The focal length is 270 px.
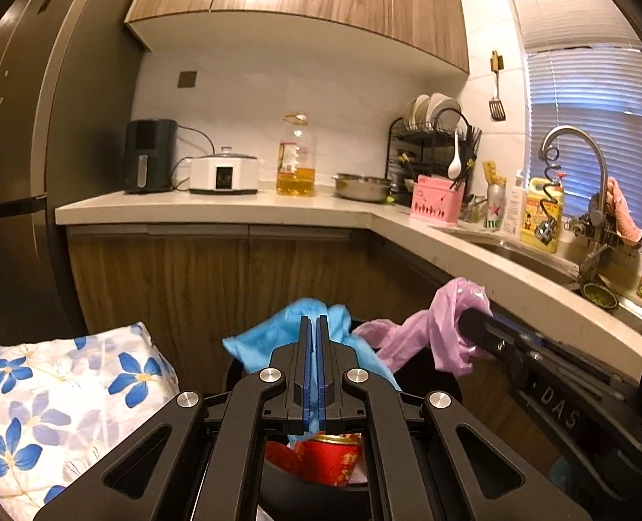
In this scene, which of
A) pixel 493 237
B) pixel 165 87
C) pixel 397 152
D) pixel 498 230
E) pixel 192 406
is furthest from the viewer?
pixel 397 152

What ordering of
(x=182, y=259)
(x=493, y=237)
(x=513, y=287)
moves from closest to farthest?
(x=513, y=287), (x=182, y=259), (x=493, y=237)

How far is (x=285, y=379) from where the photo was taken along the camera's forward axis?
0.258 feet

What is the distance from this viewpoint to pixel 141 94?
2.791ft

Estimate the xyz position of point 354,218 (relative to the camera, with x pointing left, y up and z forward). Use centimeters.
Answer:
(-9.5, 11.7, 73.2)

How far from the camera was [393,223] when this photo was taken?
0.609 meters

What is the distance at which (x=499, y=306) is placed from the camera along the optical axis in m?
0.319

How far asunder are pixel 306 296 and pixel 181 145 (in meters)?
0.882

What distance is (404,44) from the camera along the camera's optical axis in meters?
0.782

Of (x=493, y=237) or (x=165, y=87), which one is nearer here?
(x=493, y=237)

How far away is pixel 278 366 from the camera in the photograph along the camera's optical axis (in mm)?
87

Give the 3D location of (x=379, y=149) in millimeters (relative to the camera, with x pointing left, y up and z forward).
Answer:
(-308, 575, 1264)

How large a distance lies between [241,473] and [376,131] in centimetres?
141.7

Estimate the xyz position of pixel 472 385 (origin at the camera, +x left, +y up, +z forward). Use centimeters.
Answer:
(-26.3, -21.7, 36.5)

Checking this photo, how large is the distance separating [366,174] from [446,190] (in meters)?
0.673

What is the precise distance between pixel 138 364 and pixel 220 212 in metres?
0.448

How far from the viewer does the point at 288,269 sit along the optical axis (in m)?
0.752

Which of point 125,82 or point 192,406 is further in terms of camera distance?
point 125,82

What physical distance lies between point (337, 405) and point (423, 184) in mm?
782

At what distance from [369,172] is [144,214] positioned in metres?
1.066

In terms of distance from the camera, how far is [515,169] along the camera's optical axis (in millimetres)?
758

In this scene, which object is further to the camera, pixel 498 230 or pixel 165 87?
pixel 165 87

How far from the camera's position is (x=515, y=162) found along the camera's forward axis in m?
0.751
